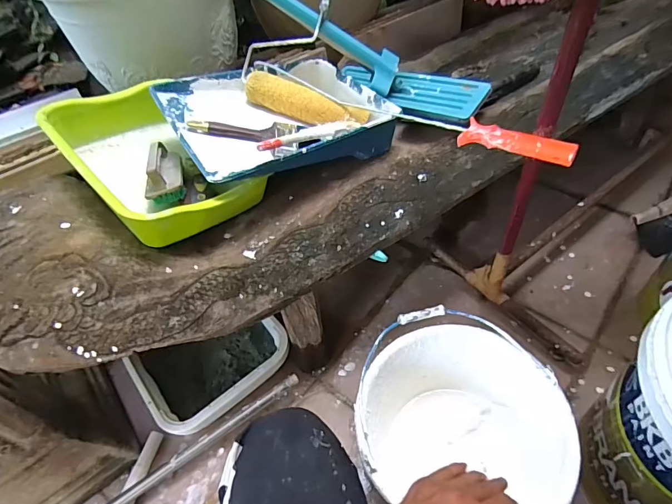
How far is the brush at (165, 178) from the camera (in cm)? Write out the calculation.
Opposite edges: (161, 141), (158, 204)
Actual size across the line of sight: about 10.0 cm
Size in pixels = sqrt((161 - 158)^2 + (204 - 141)^2) = 63 px
Focal length: about 410 px
Depth = focal length * actual size / size in pixels = 410 * 10.0 / 63 = 65.1 cm
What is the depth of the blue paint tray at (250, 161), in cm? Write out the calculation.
Opposite edges: (178, 139), (393, 105)
Actual size across the line of sight: about 38.6 cm
Size in pixels = sqrt((393 - 178)^2 + (139 - 105)^2) = 218 px
Depth = focal length * actual size / size in pixels = 410 * 38.6 / 218 = 72.6 cm
